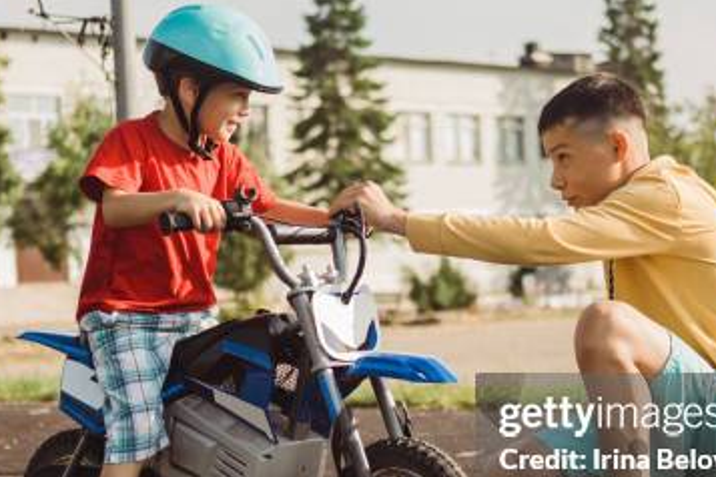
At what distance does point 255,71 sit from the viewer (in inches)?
185

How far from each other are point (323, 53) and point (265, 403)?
50352 millimetres

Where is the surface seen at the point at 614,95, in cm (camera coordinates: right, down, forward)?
(80, -44, 471)

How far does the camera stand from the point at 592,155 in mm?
4748

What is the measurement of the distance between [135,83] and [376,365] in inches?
236

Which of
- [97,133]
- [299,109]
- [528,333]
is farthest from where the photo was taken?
[299,109]

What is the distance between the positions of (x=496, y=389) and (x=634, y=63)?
5432 cm

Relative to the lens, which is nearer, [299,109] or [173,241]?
[173,241]

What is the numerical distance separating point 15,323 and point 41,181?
5.41 meters

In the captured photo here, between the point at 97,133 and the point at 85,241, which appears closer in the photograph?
the point at 97,133

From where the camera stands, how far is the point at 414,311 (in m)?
42.1

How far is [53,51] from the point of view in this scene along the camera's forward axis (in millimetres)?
48971

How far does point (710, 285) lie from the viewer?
4.79 meters

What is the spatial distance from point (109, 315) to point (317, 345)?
0.68 m

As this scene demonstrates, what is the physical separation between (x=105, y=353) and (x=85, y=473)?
0.60m

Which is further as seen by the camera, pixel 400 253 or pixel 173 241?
pixel 400 253

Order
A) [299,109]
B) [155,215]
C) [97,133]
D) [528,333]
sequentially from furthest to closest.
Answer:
[299,109]
[97,133]
[528,333]
[155,215]

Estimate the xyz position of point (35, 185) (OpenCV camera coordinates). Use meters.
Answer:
(-8.03, -1.32, 37.71)

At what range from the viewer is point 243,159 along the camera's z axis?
5212 mm

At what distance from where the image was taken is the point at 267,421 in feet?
15.1

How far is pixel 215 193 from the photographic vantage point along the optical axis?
16.4 feet

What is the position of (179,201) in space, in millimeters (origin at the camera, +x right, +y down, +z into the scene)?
(-513, -106, 4350)

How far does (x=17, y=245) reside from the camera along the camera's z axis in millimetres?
39220
